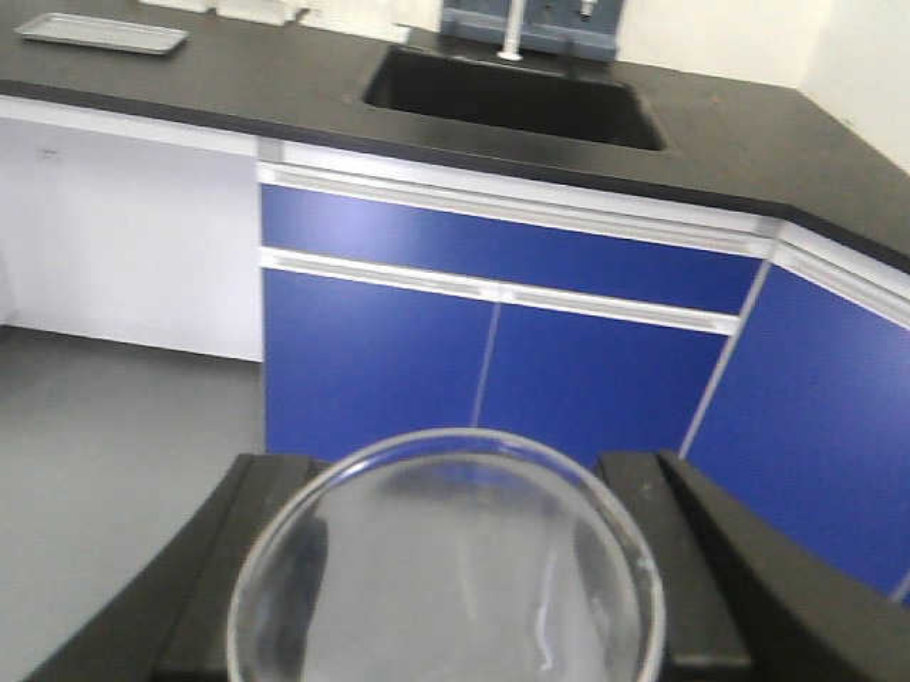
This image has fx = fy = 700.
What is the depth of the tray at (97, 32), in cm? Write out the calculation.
Physical size ≈ 24.8 cm
Edges: (26, 24), (179, 42)
Apparent size = √((179 − 26)² + (42 − 24)²) = 154 px
Distance from the camera = focal length × physical size ÷ apparent size = 700 × 24.8 ÷ 154 = 112.7 cm
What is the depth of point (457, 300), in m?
1.163
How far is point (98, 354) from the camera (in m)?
1.683
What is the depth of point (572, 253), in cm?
110.4
